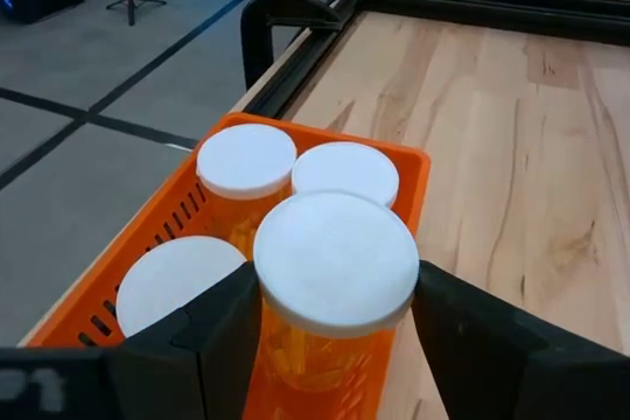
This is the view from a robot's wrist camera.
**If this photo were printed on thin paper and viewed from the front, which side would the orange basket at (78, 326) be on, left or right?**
left

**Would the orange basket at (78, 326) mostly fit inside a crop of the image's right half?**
no

